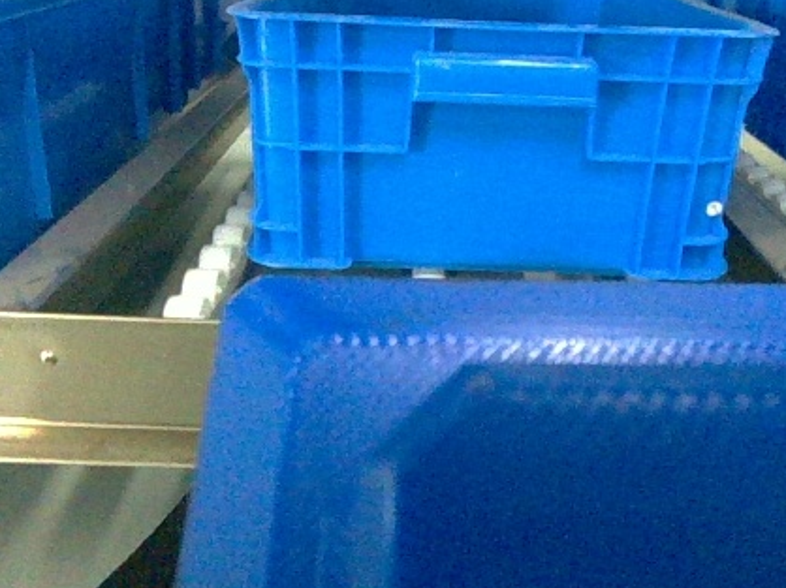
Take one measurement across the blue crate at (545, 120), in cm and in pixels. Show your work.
Actual span ≈ 29.0 cm
Endpoints: (253, 111), (740, 126)
Span in the image = √((740 - 253)² + (126 - 111)²) = 487 px
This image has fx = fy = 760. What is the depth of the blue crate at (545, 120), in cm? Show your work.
Distance = focal length × actual span / span in the image = 760 × 29.0 / 487 = 45.3 cm
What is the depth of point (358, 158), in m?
0.46
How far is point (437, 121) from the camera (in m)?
0.45
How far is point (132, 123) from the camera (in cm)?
68.3
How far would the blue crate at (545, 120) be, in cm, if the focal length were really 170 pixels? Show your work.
Distance = focal length × actual span / span in the image = 170 × 29.0 / 487 = 10.1 cm
